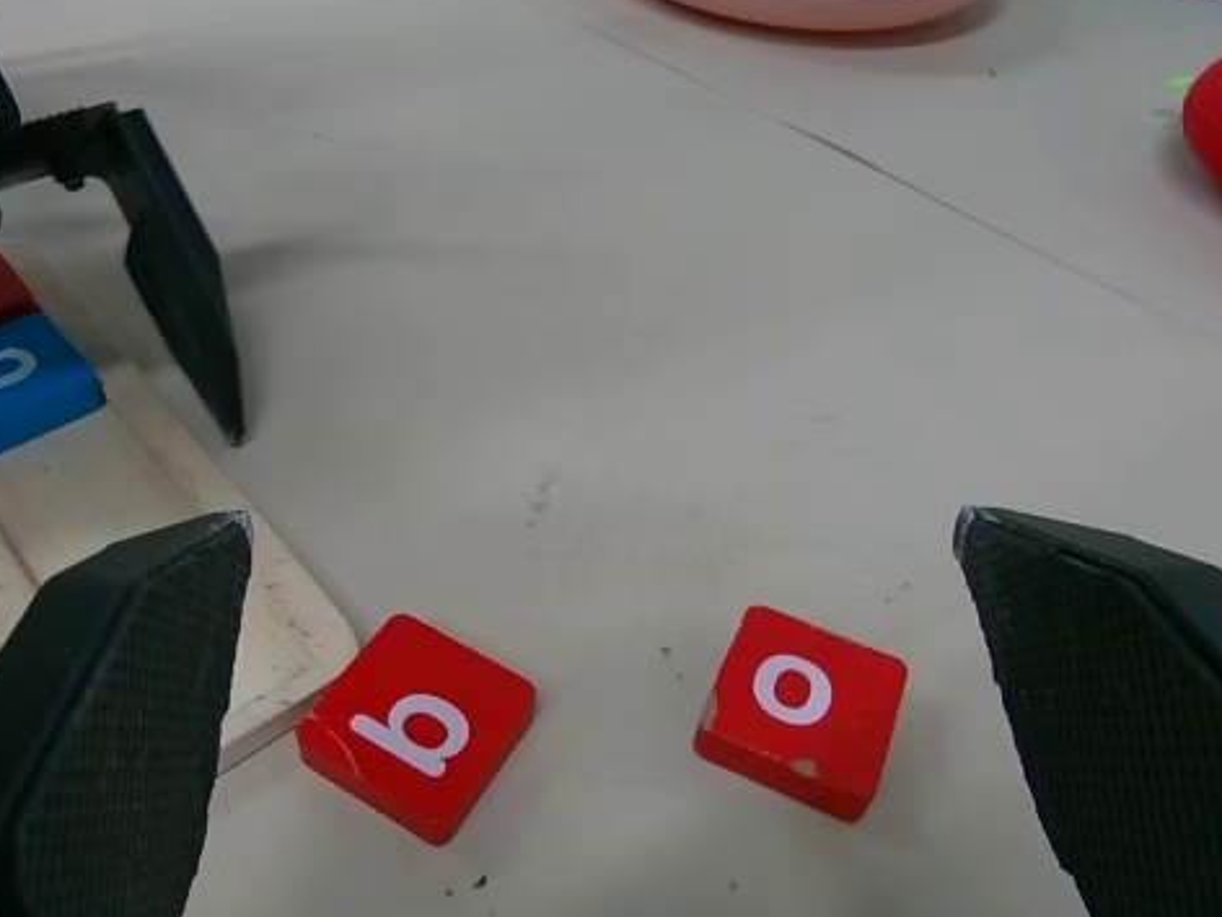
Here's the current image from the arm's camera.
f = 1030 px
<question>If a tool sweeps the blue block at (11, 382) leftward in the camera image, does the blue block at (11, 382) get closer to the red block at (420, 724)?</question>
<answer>no</answer>
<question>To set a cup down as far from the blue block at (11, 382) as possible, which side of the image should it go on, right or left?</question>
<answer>right</answer>
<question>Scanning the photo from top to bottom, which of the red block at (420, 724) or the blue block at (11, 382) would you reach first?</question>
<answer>the blue block</answer>
